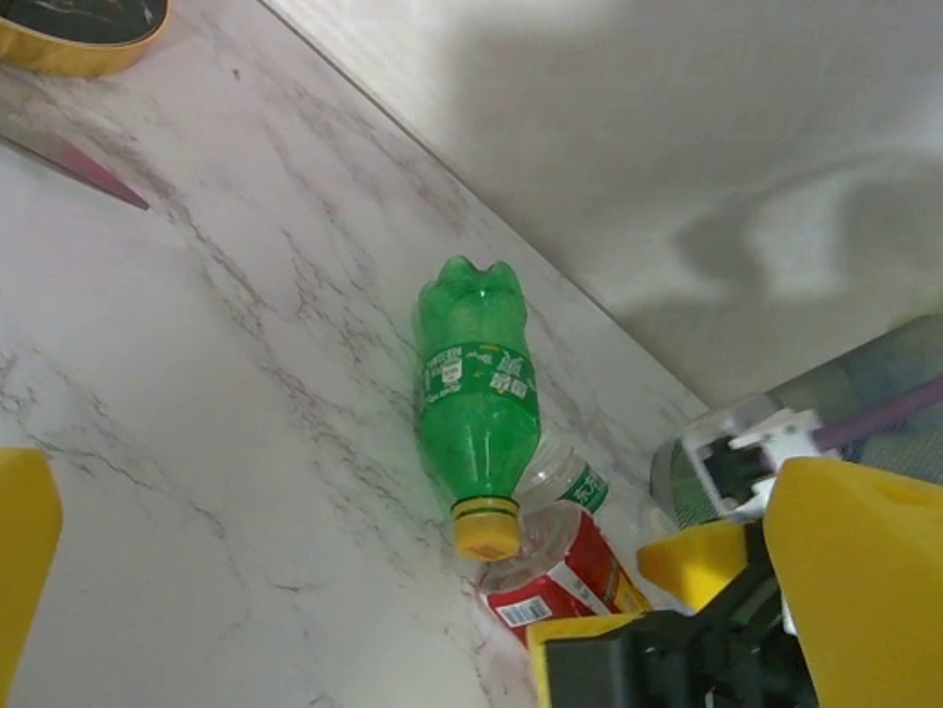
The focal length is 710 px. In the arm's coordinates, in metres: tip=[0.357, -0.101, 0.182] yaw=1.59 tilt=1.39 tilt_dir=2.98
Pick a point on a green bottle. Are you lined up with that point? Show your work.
Green bottle: at (476, 377)
Where the gripper would land if lowered vertically: left of the picture
Error right in the picture ≈ 0.156 m
Error up in the picture ≈ 0.166 m
Picture right, in the arm's axes = (cos(yaw), sin(yaw)) = (cos(1.59), sin(1.59)) = (-0.019, 1.000)
Picture up, in the arm's axes = (-sin(yaw), cos(yaw)) = (-1.000, -0.019)
Move = error right × picture right + error up × picture up = 0.156 × (-0.019, 1.000) + 0.166 × (-1.000, -0.019) = (-0.169, 0.153) m
Target = tip + move = (0.357, -0.101) + (-0.169, 0.153) = (0.188, 0.052) m
Length of the move = √((-0.169)² + 0.153²) = 0.228 m
Lined up (within 0.02 m)? 0.228 ≥ 0.02, so no
